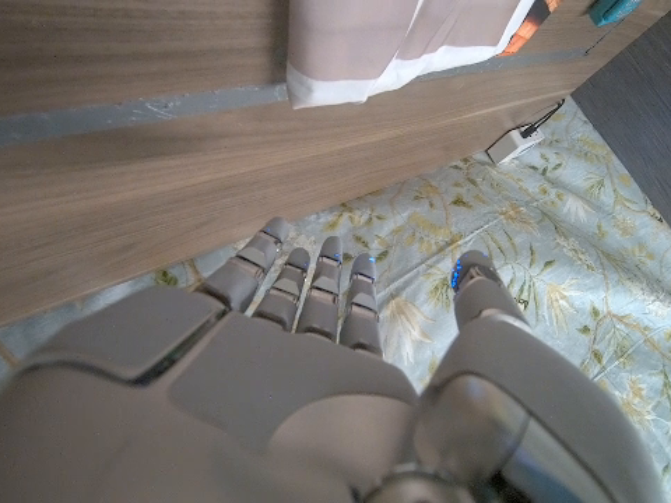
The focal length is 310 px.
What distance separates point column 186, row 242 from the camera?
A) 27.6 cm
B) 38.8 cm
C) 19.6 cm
B
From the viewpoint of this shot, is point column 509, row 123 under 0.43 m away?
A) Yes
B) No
B
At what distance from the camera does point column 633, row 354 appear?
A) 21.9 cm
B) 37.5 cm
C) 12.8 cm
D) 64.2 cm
D
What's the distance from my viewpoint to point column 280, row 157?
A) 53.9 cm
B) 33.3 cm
B
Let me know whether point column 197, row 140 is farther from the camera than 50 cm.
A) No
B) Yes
A
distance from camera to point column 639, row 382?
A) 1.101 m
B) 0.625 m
B
